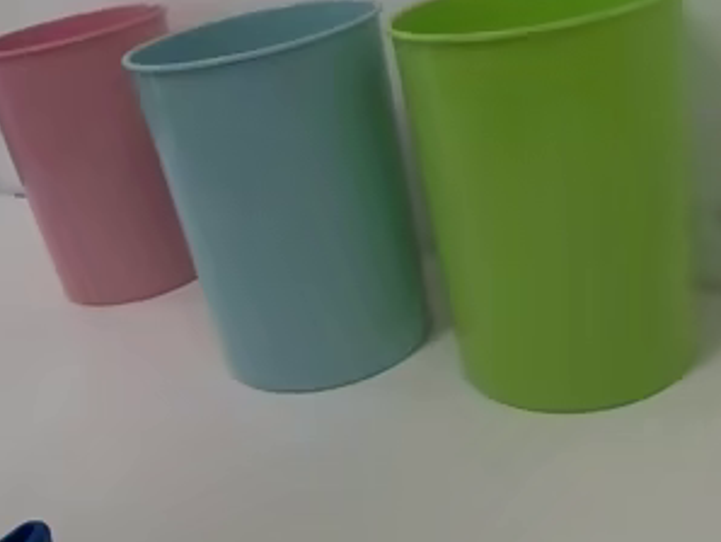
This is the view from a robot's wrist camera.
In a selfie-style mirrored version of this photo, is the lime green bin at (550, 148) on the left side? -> Yes
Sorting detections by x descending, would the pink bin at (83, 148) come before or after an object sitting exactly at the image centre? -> After
